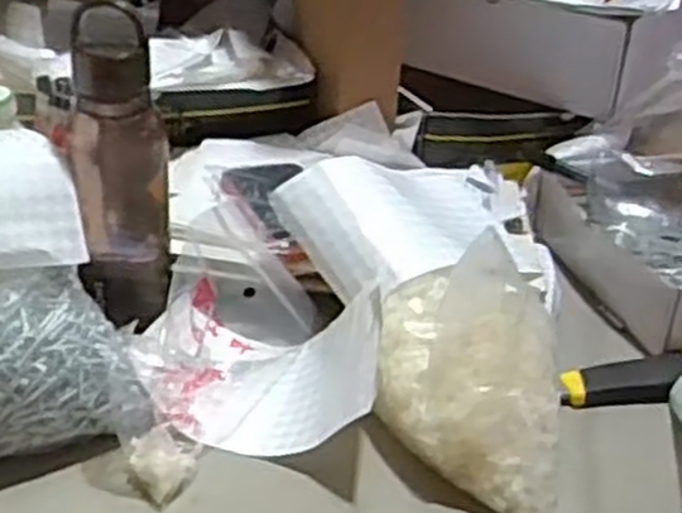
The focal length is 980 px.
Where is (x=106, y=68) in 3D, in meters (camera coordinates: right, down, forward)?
(-0.150, -0.120, 0.628)

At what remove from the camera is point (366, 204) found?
2.430ft

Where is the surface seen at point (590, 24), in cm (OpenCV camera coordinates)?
(23.4, -21.7, 91.1)

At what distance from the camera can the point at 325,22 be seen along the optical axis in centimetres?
91.6

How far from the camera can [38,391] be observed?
1.942ft

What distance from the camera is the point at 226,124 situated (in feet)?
3.103

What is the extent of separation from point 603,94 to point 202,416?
509mm

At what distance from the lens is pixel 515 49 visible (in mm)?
935

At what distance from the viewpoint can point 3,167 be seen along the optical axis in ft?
1.987

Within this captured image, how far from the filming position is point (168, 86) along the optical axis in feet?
3.071

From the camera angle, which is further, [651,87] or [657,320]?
[651,87]

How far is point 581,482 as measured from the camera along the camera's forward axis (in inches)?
24.50

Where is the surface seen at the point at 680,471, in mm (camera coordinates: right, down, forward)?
(223, 142, 638)

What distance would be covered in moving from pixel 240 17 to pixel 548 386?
66.8cm

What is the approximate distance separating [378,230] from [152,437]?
0.221m

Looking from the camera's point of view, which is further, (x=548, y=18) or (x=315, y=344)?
(x=548, y=18)

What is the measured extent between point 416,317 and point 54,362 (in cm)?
23.4

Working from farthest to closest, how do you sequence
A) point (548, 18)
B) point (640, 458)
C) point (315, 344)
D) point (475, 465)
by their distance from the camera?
1. point (548, 18)
2. point (315, 344)
3. point (640, 458)
4. point (475, 465)

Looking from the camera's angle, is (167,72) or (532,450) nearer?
(532,450)

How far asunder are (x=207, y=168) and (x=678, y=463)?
0.481 metres

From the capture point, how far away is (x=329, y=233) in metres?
0.716

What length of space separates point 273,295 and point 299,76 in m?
0.305

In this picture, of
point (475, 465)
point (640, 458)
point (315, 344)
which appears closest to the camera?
point (475, 465)
